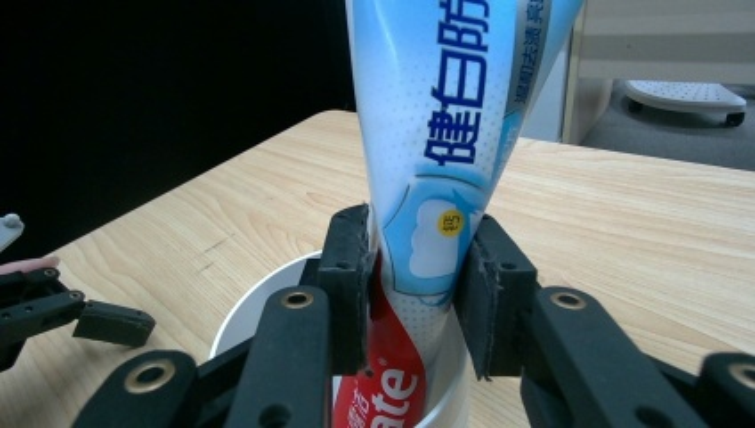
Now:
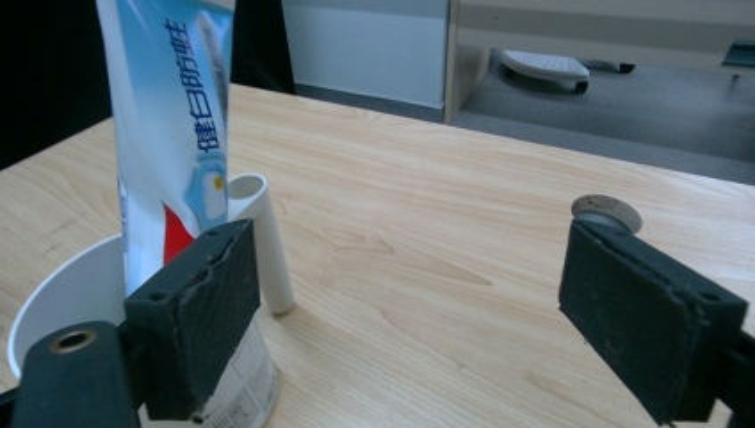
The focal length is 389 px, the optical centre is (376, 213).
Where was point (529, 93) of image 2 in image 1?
[663, 128]
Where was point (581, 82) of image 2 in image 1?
[734, 114]
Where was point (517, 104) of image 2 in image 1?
[648, 140]
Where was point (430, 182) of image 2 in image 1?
[615, 216]
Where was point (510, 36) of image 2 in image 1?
[645, 65]
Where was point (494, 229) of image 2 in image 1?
[728, 279]
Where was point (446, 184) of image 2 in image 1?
[637, 219]
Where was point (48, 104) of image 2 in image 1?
[194, 141]
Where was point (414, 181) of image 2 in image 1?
[593, 214]
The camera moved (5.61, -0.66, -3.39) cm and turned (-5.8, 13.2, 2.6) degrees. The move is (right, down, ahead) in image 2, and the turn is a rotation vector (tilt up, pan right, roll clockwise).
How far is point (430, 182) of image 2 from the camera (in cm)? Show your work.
In image 1: (615, 216)
Lens distortion: small
Corrected for the turn = (615, 216) rotated by (5.8, -13.2, -2.6) degrees = (505, 170)
Parallax in x = 505 − 430 = 75 px
Pixels from centre = 505 − 376 = 129 px
Depth = (focal length × move right − pixels from centre × move ahead) ÷ parallax = (389 × 5.61 − 129 × (-3.39)) ÷ 75 = (2182.29 − (-437.31)) ÷ 75 = 2619.6 ÷ 75 = 34.9 cm
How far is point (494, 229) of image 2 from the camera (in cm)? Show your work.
In image 1: (728, 279)
Lens distortion: small
Corrected for the turn = (728, 279) rotated by (5.8, -13.2, -2.6) degrees = (590, 220)
Parallax in x = 590 − 494 = 96 px
Pixels from centre = 590 − 376 = 214 px
Depth = (focal length × move right − pixels from centre × move ahead) ÷ parallax = (389 × 5.61 − 214 × (-3.39)) ÷ 96 = (2182.29 − (-725.46)) ÷ 96 = 2907.75 ÷ 96 = 30.3 cm
